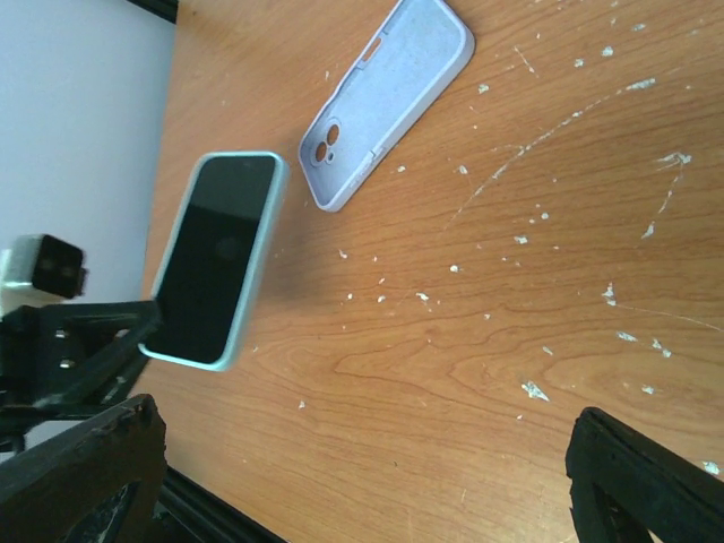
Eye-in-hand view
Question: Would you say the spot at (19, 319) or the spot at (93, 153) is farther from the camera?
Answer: It's the spot at (93, 153).

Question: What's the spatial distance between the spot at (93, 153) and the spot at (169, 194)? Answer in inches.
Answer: Best guess: 7.3 in.

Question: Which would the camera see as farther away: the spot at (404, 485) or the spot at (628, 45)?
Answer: My answer is the spot at (404, 485).

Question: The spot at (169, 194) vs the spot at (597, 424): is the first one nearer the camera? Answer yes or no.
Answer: No

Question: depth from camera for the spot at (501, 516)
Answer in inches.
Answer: Approximately 8.0 in.

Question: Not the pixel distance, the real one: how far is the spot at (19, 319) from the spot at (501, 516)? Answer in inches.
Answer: The distance is about 11.9 in.

